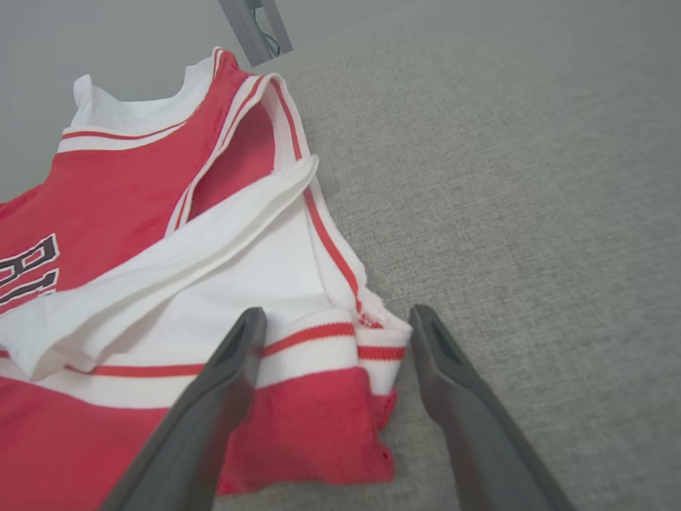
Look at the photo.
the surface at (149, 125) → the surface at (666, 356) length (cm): 27.9
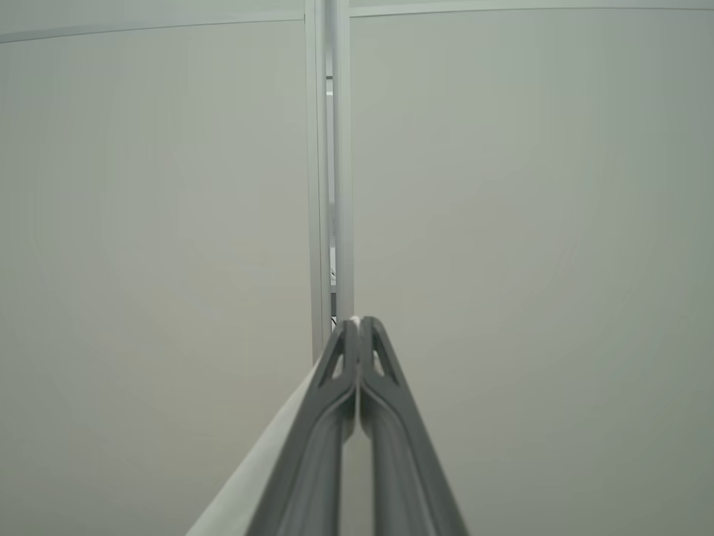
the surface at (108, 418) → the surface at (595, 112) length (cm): 99.6
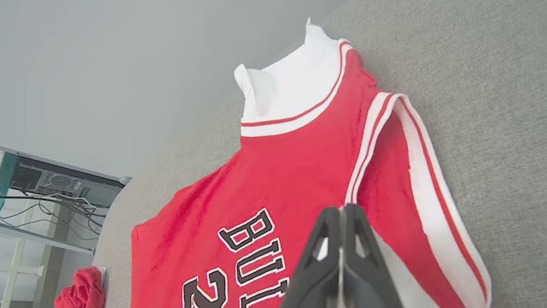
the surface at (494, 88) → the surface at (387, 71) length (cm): 8.3
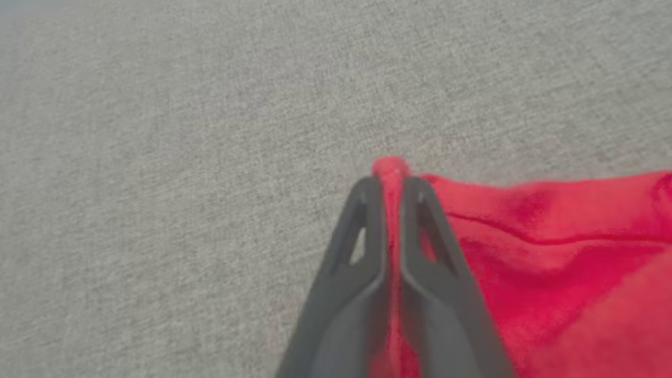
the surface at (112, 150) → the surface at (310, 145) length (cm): 6.7
